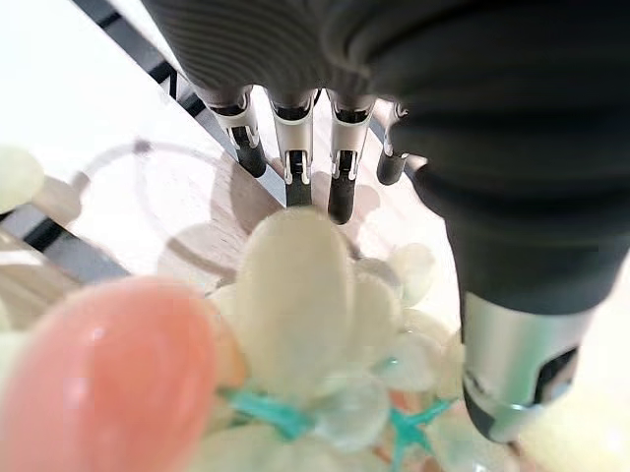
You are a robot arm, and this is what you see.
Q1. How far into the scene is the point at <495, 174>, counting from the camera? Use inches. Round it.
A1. approximately 2 inches

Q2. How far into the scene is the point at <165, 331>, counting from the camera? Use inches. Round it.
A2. approximately 3 inches

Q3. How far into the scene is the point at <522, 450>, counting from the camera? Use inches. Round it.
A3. approximately 4 inches

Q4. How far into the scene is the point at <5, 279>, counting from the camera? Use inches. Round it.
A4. approximately 3 inches

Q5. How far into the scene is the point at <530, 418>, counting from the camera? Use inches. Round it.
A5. approximately 3 inches

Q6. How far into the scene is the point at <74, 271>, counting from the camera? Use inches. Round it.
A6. approximately 4 inches

